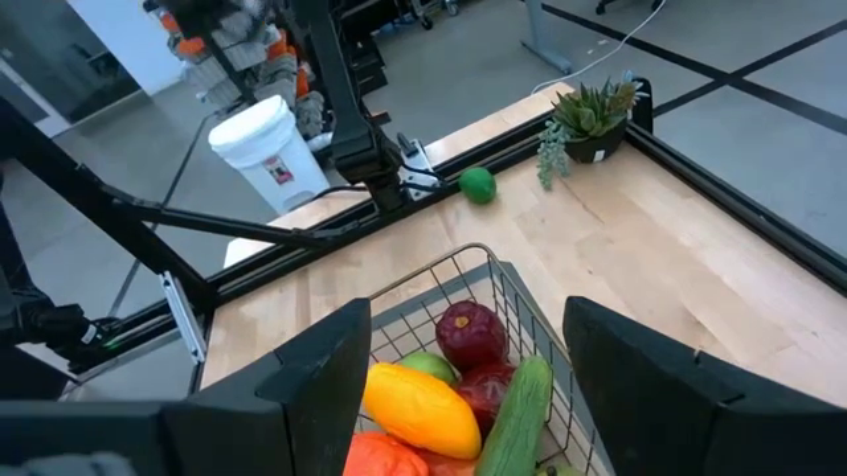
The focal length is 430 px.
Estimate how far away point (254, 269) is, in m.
0.747
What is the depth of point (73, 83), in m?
4.742
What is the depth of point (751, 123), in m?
1.693
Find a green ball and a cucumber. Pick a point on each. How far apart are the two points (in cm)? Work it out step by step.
Green ball: pixel (478, 184), depth ~ 64.1 cm
Cucumber: pixel (510, 450), depth ~ 30.7 cm
Difference in the image plane ~ 23.6 cm
Depth difference = 64.1 - 30.7 = 33.4 cm
Total distance = sqrt(difference in the image plane**2 + depth difference**2) = sqrt(23.6**2 + 33.4**2) = 40.9 cm
